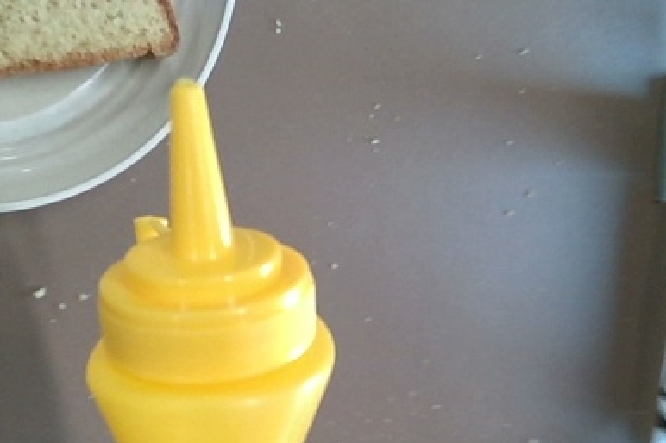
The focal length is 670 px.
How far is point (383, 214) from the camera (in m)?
0.359
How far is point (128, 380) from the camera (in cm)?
10.5
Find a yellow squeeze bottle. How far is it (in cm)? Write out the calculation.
Location: (213, 357)
Edge pixels: (86, 375), (306, 433)
Apparent size = √((306 - 86)² + (433 - 375)²) = 228 px
Physical size ≈ 3.7 cm
Distance from the camera = focal length · physical size / apparent size = 670 · 3.7 / 228 = 10.9 cm
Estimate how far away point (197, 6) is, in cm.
26.1
